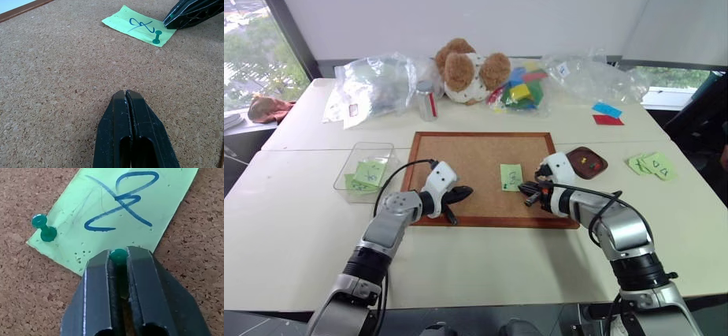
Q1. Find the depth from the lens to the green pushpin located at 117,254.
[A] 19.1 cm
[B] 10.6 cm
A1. B

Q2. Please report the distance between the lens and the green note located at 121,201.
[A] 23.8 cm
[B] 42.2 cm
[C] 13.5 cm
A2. C

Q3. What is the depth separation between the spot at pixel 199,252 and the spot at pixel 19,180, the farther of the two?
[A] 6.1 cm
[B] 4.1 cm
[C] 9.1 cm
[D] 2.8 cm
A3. D

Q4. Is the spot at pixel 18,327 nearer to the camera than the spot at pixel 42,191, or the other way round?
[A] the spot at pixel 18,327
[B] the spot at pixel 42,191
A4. A

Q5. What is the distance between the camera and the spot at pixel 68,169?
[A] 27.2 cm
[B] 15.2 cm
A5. B

